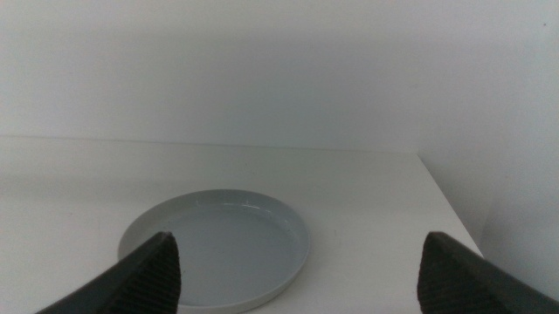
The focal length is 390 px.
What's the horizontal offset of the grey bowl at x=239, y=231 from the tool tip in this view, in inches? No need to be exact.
2 inches to the left
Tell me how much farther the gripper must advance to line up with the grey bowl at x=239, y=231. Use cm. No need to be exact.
28 centimetres
